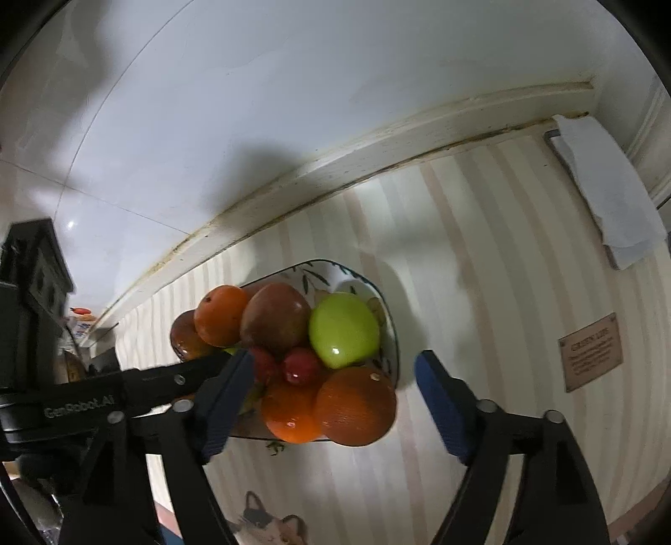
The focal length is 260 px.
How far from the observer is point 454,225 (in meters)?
0.200

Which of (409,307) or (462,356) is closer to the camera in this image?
(462,356)

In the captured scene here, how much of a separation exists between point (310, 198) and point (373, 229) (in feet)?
0.259

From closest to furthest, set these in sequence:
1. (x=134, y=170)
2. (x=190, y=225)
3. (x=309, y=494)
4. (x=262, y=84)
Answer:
(x=262, y=84) < (x=134, y=170) < (x=309, y=494) < (x=190, y=225)

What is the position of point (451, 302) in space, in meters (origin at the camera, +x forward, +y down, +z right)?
(0.191, 0.014, 0.093)

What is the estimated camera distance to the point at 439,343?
18.9 centimetres

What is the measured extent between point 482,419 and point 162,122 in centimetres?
24.9

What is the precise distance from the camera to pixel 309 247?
0.258 metres

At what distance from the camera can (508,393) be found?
6.13 inches

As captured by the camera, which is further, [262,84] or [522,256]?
[522,256]

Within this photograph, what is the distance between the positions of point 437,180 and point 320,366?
189 mm

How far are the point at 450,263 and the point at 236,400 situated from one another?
0.183m

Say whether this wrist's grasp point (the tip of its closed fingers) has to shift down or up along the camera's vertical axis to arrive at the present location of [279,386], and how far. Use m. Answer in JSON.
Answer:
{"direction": "down", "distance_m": 0.038}

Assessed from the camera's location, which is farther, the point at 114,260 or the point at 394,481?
the point at 114,260

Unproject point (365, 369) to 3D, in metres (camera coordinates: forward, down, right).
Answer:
(0.152, 0.052, 0.019)

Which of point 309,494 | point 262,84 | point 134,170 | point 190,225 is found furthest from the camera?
point 190,225

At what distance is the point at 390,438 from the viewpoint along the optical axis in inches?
7.42

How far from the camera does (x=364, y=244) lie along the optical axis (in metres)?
0.233

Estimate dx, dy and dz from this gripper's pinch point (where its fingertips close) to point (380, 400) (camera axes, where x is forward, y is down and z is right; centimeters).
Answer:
(0.8, 3.0, 2.5)

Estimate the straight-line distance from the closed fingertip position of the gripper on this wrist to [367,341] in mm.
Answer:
42

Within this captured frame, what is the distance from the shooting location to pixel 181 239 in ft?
0.954

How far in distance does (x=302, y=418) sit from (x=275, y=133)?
22.2 centimetres

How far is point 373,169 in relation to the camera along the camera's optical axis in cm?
23.7

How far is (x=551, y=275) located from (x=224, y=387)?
0.762 ft

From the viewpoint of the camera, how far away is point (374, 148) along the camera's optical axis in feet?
0.691

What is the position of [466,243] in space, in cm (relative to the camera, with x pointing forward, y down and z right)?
(19.4, -3.4, 10.9)

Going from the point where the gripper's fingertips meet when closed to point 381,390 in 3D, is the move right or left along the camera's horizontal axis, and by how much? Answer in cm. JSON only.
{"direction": "right", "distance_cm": 2.7}
